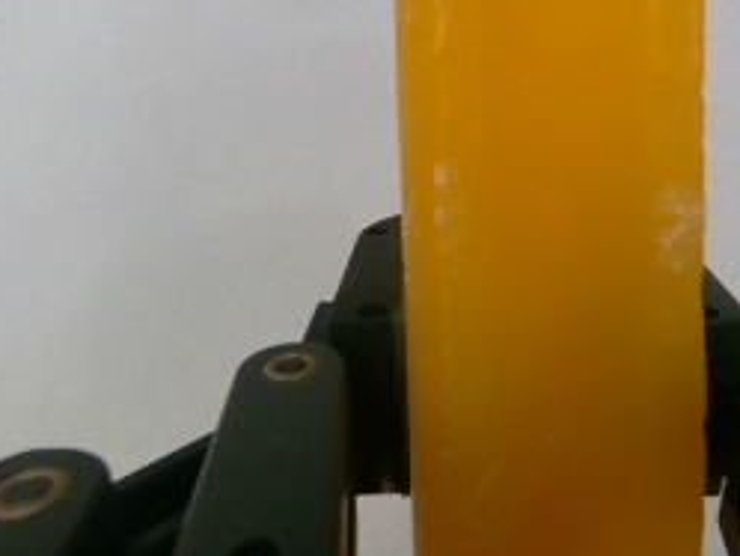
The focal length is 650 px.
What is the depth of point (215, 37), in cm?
20.8
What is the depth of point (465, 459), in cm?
7.4
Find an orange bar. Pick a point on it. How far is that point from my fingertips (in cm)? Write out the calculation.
Where the fingertips would meet: at (498, 257), depth: about 10.8 cm
Orange bar: at (551, 13), depth: about 6.8 cm
Forward = object depth - fingertip depth = 6.8 - 10.8 = -4.0 cm
Right of the fingertips: about 0.4 cm
Down from the fingertips: about -2.4 cm
Straight-line distance = sqrt(forward^2 + right^2 + down^2) = sqrt((-4.0)^2 + 0.4^2 + (-2.4)^2) = 4.7 cm
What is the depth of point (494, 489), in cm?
7.4
